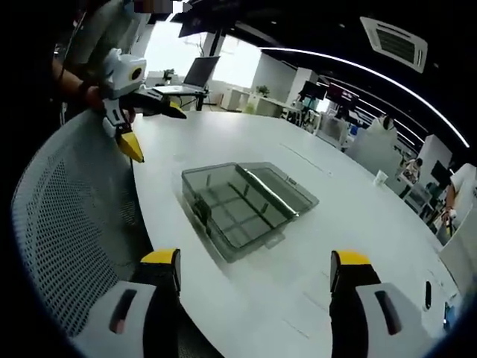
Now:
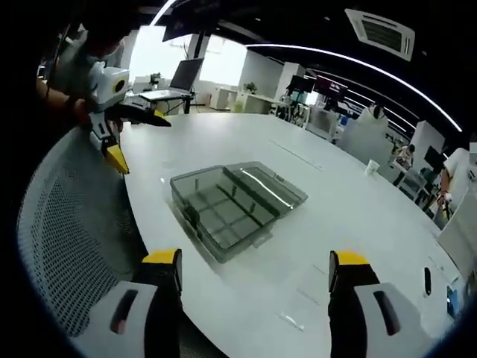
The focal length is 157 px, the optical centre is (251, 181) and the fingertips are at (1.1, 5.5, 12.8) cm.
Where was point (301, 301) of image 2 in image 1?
[308, 307]
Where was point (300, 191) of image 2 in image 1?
[312, 195]
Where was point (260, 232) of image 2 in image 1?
[272, 233]
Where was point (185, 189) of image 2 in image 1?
[196, 184]
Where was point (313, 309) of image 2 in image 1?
[319, 316]
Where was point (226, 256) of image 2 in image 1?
[236, 256]
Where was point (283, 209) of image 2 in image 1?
[295, 212]
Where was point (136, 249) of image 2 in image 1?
[140, 242]
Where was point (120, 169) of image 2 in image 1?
[134, 157]
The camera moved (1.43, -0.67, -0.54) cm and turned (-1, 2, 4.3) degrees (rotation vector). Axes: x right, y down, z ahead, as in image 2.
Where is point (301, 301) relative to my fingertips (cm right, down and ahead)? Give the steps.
Same point in image 1: (308, 307)
Lens distortion: too large to triangulate
Depth: about 16.5 cm
Right of the camera: about 7.0 cm
Down from the camera: about 17.0 cm
Offset = (right, down, depth) - fingertips = (7.0, 17.0, 16.5) - (1.1, 5.5, 12.8) = (5.9, 11.5, 3.7) cm
Between the fingers? no
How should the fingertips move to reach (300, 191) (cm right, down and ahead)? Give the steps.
Same point in image 1: (312, 195)
Lens distortion: small
Corrected for the turn = (312, 195) rotated by (1, -2, -4.3) degrees = (306, 188)
Shift in x = 306 - 300 = 6 px, too small to triangulate
Depth: about 34.4 cm
Right of the camera: about 11.2 cm
Down from the camera: about 2.3 cm
Offset = (right, down, depth) - fingertips = (11.2, 2.3, 34.4) - (1.1, 5.5, 12.8) = (10.1, -3.2, 21.6) cm
Between the fingers? no
